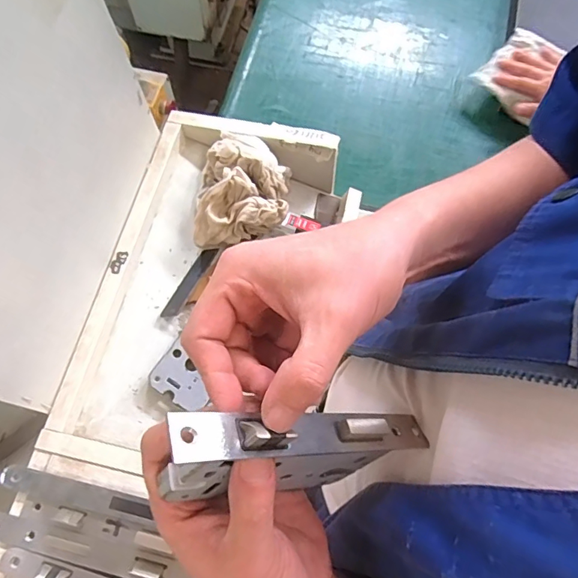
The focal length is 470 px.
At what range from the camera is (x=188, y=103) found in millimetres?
2187

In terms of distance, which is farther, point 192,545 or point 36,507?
point 36,507

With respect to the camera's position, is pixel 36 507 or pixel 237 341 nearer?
pixel 237 341

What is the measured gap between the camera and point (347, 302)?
21.6 centimetres

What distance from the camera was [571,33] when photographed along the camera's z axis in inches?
40.40

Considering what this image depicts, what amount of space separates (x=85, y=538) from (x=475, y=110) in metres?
0.907

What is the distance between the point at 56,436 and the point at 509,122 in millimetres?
888

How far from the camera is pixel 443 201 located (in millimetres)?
267

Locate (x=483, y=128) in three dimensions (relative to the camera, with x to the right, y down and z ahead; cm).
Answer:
(36.1, -29.7, 89.8)

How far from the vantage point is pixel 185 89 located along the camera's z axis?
2.155 m

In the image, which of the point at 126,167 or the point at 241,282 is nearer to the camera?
the point at 241,282

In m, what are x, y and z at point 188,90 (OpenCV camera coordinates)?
(-0.453, -0.892, 2.170)

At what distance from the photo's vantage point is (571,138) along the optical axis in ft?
1.001

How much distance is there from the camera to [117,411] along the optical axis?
1.524ft

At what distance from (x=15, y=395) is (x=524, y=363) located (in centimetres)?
37.5

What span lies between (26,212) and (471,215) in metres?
0.319

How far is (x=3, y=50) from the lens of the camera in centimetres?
30.6

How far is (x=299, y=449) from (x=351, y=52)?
3.051 ft

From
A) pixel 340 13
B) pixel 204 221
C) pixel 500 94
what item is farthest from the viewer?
pixel 340 13

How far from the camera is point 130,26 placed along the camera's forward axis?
1988 millimetres

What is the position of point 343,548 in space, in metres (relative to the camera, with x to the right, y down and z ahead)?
(0.037, 0.175, 0.314)

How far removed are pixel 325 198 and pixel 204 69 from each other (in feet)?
5.830

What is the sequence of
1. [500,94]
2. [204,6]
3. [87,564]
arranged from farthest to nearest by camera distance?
[204,6] → [500,94] → [87,564]
